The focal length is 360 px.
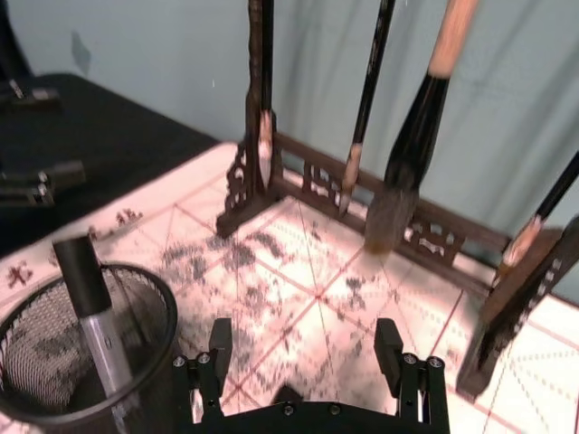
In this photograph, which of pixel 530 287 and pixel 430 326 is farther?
pixel 430 326

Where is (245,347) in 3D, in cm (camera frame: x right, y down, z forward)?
(-3.3, 10.2, 27.8)

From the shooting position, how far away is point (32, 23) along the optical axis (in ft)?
2.177

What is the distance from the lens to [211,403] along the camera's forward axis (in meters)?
0.120

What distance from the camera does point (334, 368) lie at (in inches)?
10.56

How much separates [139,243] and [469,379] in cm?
30.9

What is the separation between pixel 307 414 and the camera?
101 mm

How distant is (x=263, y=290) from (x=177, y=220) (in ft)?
0.432

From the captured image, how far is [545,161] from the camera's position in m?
0.296

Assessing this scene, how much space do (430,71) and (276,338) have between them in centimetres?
21.7

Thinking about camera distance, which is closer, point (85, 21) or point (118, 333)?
point (118, 333)

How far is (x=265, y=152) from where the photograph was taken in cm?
30.9

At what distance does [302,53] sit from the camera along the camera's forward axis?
376 millimetres

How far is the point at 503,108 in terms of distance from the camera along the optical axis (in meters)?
0.294

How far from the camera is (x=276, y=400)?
9.27 inches

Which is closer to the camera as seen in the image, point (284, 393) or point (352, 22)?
point (284, 393)

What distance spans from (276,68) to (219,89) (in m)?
0.107

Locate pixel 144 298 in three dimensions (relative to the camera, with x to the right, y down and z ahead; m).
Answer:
(-0.092, 0.053, 0.227)

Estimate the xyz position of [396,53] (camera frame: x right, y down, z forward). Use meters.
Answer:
(0.100, -0.149, 0.323)

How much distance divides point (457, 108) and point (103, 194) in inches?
15.04

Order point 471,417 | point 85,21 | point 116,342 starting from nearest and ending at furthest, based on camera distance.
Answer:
point 116,342 → point 471,417 → point 85,21

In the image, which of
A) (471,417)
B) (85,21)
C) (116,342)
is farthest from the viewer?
(85,21)

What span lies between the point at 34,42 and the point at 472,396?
90.2 centimetres
